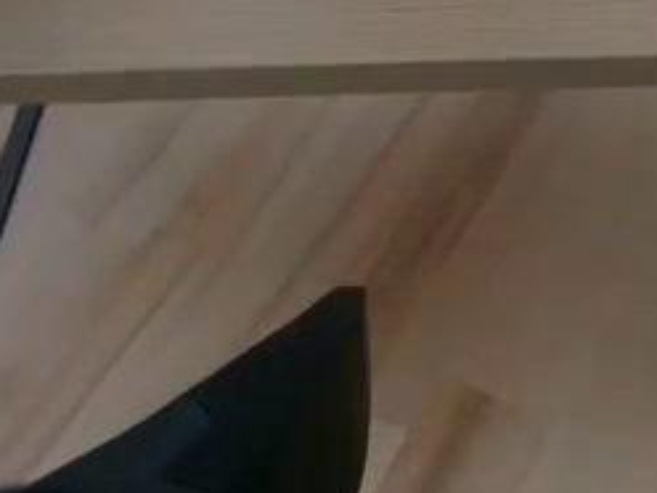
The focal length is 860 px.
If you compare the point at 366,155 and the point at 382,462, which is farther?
the point at 366,155

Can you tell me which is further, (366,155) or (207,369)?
(366,155)

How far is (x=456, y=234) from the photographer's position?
35.5 cm

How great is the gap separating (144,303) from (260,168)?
7.6cm

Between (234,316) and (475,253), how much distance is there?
9.9cm

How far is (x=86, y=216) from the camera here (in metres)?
0.388

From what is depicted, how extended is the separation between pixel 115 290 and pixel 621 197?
0.213 metres

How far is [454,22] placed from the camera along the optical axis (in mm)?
216

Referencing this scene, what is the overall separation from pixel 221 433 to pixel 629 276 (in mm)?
292

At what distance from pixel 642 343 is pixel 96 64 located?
0.216 meters

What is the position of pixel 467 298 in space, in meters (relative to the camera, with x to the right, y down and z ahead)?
(0.056, 0.020, 0.339)

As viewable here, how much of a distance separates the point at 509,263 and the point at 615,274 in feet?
0.141

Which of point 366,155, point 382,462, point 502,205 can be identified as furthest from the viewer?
point 366,155

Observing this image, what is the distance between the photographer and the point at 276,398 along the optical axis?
0.076 metres

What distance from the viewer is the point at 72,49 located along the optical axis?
0.757 ft

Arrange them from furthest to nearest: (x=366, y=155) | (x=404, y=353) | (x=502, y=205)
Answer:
1. (x=366, y=155)
2. (x=502, y=205)
3. (x=404, y=353)

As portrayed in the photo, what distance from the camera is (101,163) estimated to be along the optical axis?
40.3 centimetres

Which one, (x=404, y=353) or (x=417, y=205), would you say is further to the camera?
(x=417, y=205)

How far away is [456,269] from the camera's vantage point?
34.6 centimetres

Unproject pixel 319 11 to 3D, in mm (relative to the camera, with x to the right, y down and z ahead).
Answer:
(-2, -62, 225)

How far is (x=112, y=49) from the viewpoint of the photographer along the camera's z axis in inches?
9.00

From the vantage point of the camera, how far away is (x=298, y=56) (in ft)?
0.715

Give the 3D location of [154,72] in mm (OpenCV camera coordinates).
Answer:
(-43, -44, 224)
